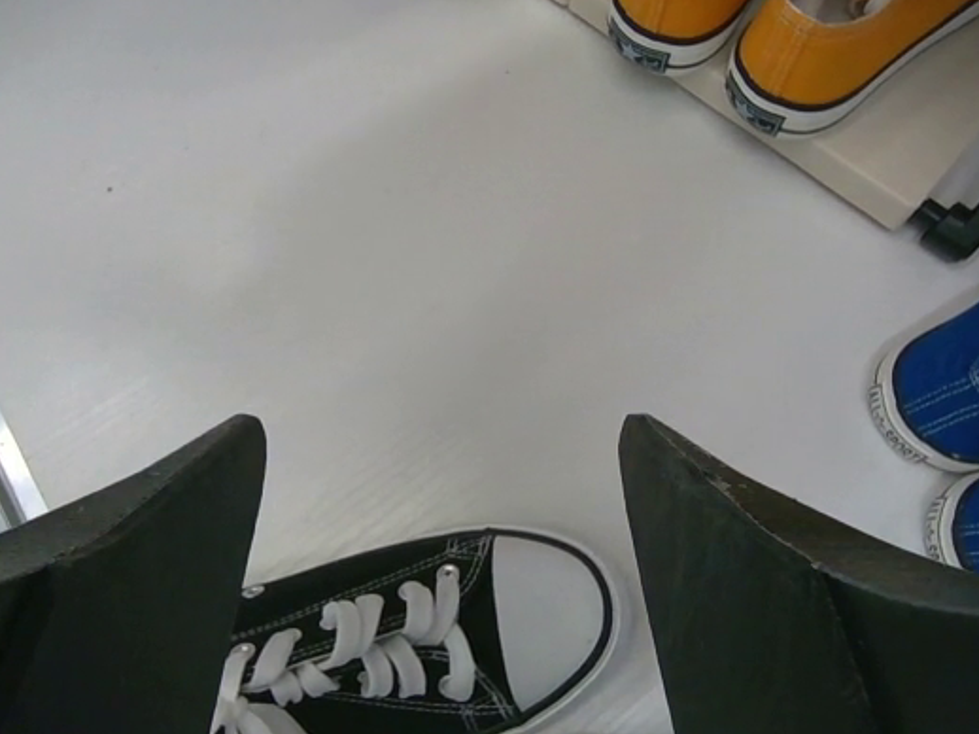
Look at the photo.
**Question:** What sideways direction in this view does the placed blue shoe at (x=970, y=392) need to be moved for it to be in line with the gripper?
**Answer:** Left

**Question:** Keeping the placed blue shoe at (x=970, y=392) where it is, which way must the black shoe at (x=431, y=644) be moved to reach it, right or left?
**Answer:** Right

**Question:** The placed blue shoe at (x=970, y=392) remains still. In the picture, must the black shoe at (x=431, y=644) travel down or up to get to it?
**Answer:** Up

